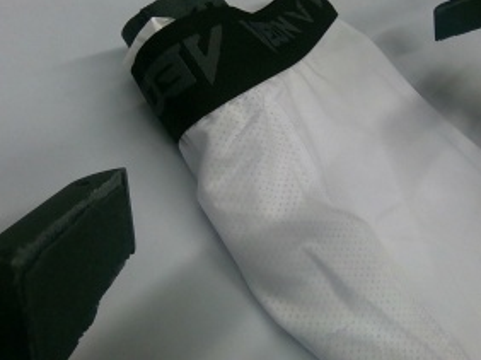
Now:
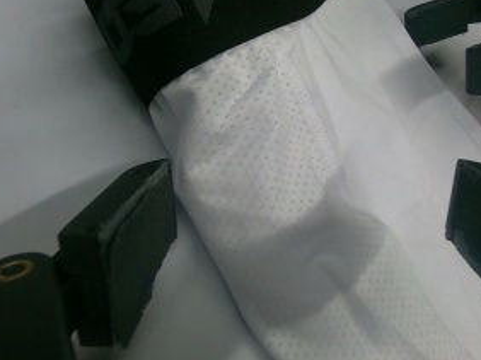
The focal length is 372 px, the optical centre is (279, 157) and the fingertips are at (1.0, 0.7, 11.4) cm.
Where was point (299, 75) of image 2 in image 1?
[284, 112]
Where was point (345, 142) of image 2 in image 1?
[328, 159]
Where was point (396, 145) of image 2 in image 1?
[376, 159]
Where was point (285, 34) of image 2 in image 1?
[274, 83]
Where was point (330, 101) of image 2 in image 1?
[314, 129]
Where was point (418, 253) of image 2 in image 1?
[394, 243]
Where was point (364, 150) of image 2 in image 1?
[345, 165]
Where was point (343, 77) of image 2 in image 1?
[329, 108]
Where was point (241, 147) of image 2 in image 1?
[241, 167]
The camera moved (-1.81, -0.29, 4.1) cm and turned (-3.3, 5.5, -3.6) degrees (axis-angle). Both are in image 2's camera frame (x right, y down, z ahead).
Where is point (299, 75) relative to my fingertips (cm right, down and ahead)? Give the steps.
Same point in image 1: (284, 112)
Lens distortion: small
Without the rotation = (284, 112) rotated by (3.3, -5.5, 3.6) degrees = (252, 89)
Disparity in x = 252 - 299 = -47 px
Pixels from centre = 252 - 279 = -27 px
Depth = (focal length × move right - pixels from centre × move ahead) / disparity = (372 × (-1.81) - (-27) × 4.1) / (-47) = (-673.32 - (-110.7)) / (-47) = -562.62 / (-47) = 12.0 cm
Right of the camera = (x - centre x) × depth / focal length = (299 - 279) × 12.0 / 372 = 0.6 cm
Down from the camera = (y - centre y) × depth / focal length = (75 - 157) × 12.0 / 372 = -2.6 cm
Offset = (right, down, depth) - fingertips = (0.6, -2.6, 12.0) - (1.0, 0.7, 11.4) = (-0.4, -3.3, 0.6) cm
Between the fingers? no
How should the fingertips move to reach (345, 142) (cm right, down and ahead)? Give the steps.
Same point in image 1: (328, 159)
Lens distortion: small
Without the rotation = (328, 159) rotated by (3.3, -5.5, 3.6) degrees = (293, 140)
Disparity in x = 293 - 345 = -52 px
Pixels from centre = 293 - 279 = 14 px
Depth = (focal length × move right - pixels from centre × move ahead) / disparity = (372 × (-1.81) - 14 × 4.1) / (-52) = (-673.32 - 57.4) / (-52) = -730.72 / (-52) = 14.1 cm
Right of the camera = (x - centre x) × depth / focal length = (345 - 279) × 14.1 / 372 = 2.5 cm
Down from the camera = (y - centre y) × depth / focal length = (142 - 157) × 14.1 / 372 = -0.6 cm
Offset = (right, down, depth) - fingertips = (2.5, -0.6, 14.1) - (1.0, 0.7, 11.4) = (1.5, -1.3, 2.7) cm
Between the fingers? no
